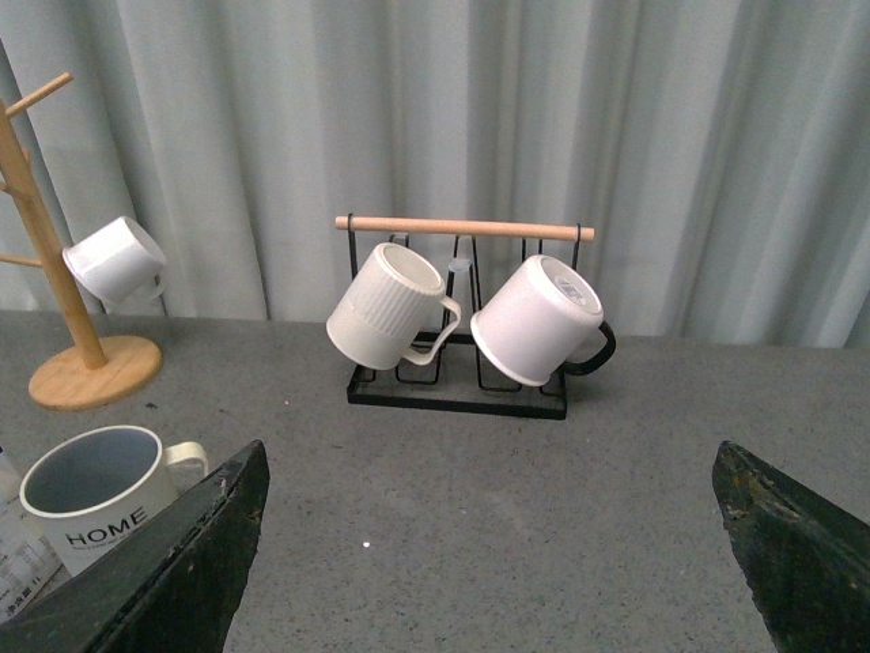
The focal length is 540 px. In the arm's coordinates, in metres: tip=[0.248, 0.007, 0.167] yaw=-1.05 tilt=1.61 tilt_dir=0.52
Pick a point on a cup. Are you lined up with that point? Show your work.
Cup: pixel (101, 483)
Spot straight below the gripper: below the picture
Gap right in the picture ≈ -0.255 m
Gap up in the picture ≈ 0.212 m
Picture right, in the arm's axes = (cos(yaw), sin(yaw)) = (cos(-1.05), sin(-1.05)) = (0.498, -0.867)
Picture up, in the arm's axes = (-sin(yaw), cos(yaw)) = (0.867, 0.498)
Move = gap right · picture right + gap up · picture up = -0.255 · (0.498, -0.867) + 0.212 · (0.867, 0.498) = (0.057, 0.327) m
New position = tip + move = (0.248, 0.007) + (0.057, 0.327) = (0.305, 0.334) m
Distance to move = √(0.057² + 0.327²) = 0.332 m
Lined up (within 0.02 m)? 0.332 ≥ 0.02, so no
